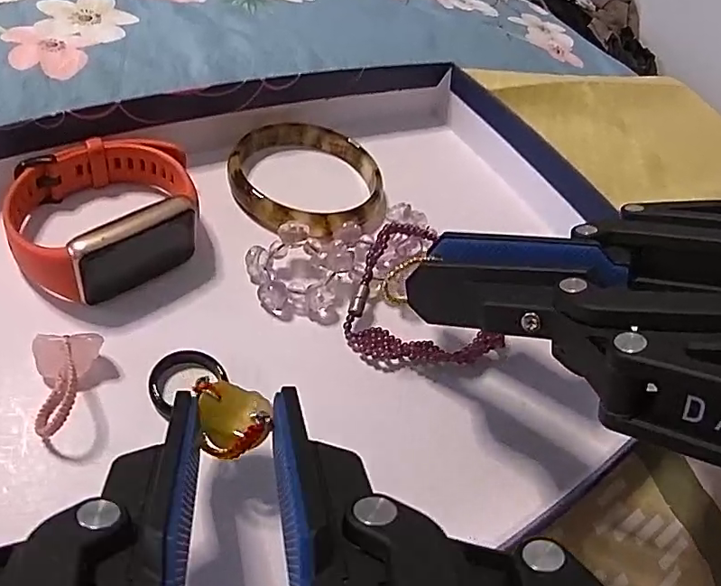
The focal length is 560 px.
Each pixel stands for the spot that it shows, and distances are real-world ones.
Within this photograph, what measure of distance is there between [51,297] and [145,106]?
0.265 ft

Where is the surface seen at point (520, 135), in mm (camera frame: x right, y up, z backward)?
(77, 71, -246)

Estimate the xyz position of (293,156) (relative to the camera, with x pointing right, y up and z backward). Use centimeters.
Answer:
(-2.7, 5.7, -22.6)

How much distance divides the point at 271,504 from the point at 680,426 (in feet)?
0.328

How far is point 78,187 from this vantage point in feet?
0.597

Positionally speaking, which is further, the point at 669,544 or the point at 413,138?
the point at 413,138

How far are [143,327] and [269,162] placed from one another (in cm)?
9.3

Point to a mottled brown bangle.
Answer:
[306,176]

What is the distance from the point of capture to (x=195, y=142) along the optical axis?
0.205m

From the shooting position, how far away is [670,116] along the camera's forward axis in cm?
39.3

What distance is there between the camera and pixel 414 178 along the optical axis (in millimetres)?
241

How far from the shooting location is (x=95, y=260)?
14.4 cm

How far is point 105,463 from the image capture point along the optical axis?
129mm

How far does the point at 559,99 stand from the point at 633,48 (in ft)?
4.601

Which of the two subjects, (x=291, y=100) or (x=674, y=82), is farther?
(x=674, y=82)

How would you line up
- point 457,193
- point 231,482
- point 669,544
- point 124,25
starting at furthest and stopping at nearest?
point 124,25, point 457,193, point 669,544, point 231,482

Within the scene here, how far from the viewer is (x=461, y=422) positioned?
0.169 m

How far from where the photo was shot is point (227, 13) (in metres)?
0.470

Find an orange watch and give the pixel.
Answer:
(97, 217)

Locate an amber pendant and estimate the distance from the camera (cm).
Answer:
[232, 417], 12.1 cm
